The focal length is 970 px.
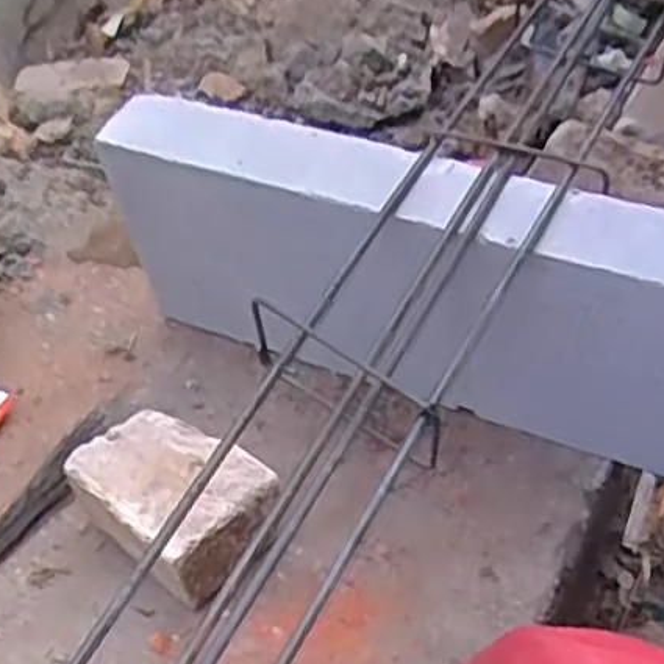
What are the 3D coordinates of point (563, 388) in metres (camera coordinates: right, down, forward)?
(0.177, 0.044, 0.730)

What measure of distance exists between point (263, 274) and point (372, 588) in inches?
10.85

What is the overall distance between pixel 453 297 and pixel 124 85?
712mm

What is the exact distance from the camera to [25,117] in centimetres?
121.3

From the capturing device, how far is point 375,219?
716 millimetres

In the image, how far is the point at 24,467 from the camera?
0.853 meters

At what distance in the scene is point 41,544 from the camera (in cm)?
78.7

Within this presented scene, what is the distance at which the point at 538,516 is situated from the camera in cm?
74.2

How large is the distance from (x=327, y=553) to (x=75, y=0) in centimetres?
100.4

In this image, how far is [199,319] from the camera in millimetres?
926

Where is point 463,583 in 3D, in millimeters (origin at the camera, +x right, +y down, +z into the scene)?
(101, 192, 714)

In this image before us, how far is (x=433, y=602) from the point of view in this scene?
706 mm

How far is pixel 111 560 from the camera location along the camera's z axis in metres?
0.765

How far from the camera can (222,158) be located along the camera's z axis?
0.772m

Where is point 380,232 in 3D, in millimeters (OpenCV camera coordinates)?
(37, -69, 726)
